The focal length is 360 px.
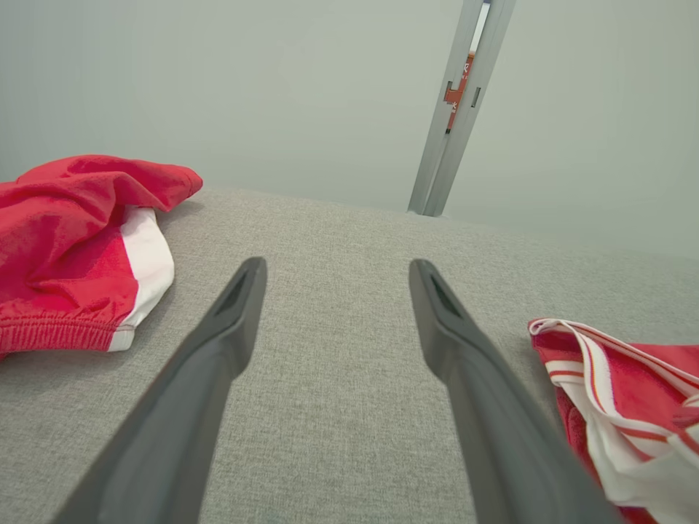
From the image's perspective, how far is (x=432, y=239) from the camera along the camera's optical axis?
39.9cm

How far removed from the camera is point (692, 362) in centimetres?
24.4

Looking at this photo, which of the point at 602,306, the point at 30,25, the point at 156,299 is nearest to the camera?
the point at 156,299

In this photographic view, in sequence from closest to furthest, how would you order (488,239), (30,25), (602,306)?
(602,306) < (488,239) < (30,25)

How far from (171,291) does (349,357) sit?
0.14 meters

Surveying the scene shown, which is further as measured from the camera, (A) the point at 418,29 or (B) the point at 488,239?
(A) the point at 418,29

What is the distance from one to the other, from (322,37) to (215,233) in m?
0.45

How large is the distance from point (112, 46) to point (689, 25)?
0.99 meters

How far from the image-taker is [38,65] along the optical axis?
0.60 metres

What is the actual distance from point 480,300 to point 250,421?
0.687 feet

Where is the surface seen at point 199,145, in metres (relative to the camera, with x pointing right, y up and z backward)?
(-0.303, 0.238, -0.690)

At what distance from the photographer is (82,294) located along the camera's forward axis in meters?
0.21

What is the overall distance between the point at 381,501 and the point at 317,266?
0.18 metres

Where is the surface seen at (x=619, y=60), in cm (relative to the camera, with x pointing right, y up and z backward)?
(46.1, 34.6, -61.2)

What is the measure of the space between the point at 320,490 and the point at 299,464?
0.02 m

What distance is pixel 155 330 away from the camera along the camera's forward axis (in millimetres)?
229

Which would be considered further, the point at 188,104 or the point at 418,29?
the point at 188,104

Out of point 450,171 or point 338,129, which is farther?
point 450,171

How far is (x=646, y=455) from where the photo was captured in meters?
0.17

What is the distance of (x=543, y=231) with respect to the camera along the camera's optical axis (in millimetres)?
800

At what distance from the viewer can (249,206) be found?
401mm

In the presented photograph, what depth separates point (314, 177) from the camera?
732mm

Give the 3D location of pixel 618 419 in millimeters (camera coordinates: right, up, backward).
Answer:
(136, -80, -188)
